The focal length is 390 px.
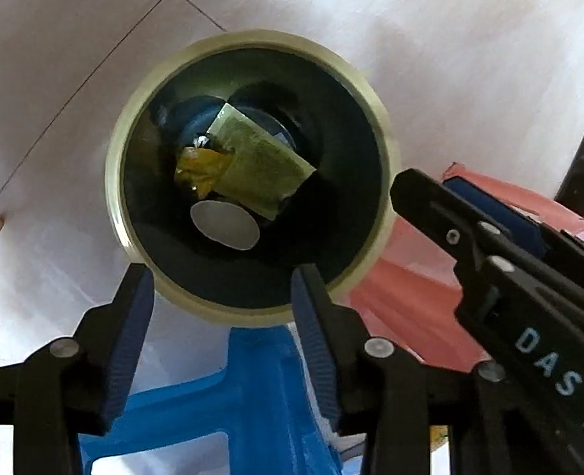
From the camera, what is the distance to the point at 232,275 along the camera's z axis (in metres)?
0.434

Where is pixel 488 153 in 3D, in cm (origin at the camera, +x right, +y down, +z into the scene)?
(38.7, -14.3, 67.8)

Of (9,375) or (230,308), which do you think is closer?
(9,375)

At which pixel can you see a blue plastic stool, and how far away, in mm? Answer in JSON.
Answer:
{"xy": [208, 416], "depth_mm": 459}

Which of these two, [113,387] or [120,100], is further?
[120,100]

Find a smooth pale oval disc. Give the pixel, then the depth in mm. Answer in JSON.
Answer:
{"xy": [226, 224], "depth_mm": 506}

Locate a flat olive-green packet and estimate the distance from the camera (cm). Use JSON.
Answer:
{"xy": [267, 158], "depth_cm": 50.6}

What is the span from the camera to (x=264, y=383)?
496 millimetres

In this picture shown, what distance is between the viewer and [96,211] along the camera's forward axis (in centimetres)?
57.4

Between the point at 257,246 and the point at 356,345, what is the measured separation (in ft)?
1.431

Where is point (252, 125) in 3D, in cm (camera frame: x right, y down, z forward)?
(-5.0, -14.5, 49.1)

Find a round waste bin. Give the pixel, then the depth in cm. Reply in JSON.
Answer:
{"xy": [288, 245], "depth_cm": 49.3}

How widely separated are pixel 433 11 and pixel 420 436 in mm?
738

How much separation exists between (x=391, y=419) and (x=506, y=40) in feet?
2.741

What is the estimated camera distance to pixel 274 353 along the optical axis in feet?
1.825

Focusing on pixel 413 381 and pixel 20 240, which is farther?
pixel 20 240

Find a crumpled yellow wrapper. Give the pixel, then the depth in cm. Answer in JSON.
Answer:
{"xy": [199, 176], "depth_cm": 48.6}

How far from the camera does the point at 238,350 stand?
565 millimetres

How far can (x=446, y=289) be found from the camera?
427mm

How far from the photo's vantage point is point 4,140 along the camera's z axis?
0.513m

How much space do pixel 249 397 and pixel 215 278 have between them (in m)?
0.179

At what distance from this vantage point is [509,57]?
65.3 cm
